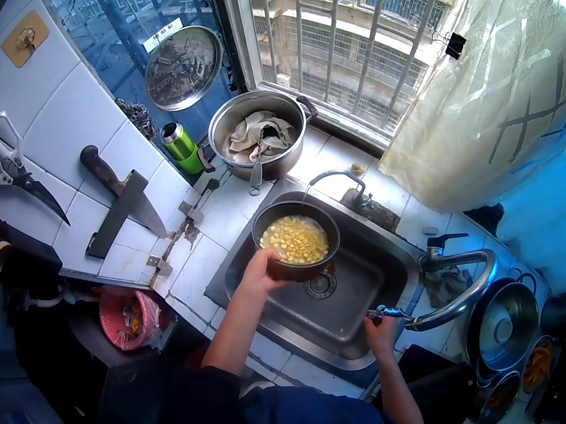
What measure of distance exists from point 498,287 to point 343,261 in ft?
1.69

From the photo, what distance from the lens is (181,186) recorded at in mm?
596

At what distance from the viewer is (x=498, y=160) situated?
310 mm

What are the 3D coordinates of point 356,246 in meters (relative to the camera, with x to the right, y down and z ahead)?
(0.250, 0.117, 0.805)

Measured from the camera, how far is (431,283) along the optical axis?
0.56 metres

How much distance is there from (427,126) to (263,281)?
434 mm

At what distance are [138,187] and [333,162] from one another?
51.9 cm

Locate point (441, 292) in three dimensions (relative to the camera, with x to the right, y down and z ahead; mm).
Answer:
(405, 204, 509)

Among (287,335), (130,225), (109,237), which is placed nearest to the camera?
(109,237)

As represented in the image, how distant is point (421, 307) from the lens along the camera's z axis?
54.3 centimetres

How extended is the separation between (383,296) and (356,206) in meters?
0.37

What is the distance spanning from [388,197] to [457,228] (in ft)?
0.83

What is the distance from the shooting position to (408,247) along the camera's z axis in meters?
0.61

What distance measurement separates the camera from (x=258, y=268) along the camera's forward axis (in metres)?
0.45

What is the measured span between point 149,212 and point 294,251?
36.7 centimetres

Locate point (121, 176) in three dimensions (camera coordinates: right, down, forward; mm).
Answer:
(-314, -73, 399)

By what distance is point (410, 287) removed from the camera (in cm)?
57.9

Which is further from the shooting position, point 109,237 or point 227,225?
point 227,225

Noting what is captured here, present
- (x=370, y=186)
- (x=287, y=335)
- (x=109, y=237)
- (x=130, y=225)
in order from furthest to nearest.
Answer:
(x=370, y=186) > (x=287, y=335) > (x=130, y=225) > (x=109, y=237)

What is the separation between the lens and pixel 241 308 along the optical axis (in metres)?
0.41

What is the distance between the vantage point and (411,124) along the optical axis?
0.41 metres

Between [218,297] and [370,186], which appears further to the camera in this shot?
[370,186]

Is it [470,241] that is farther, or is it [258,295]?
[470,241]
